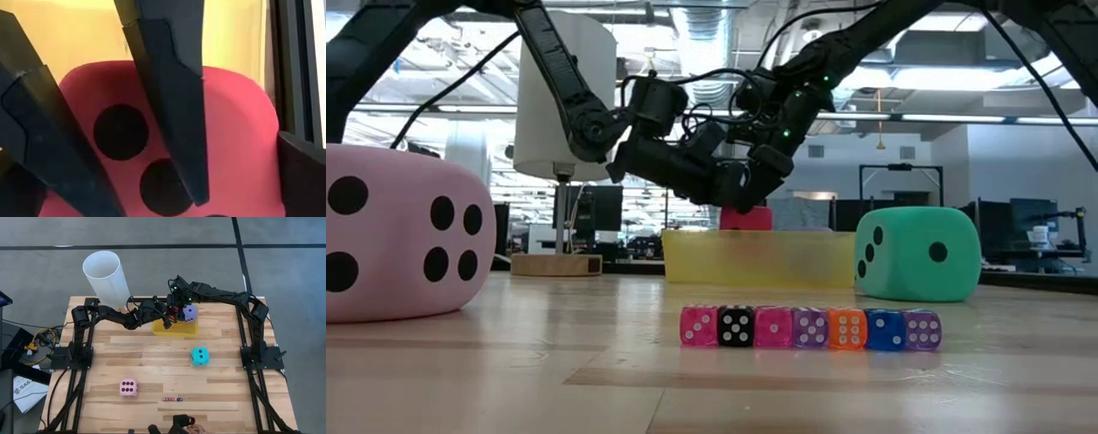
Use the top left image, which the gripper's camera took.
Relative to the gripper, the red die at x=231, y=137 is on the right.
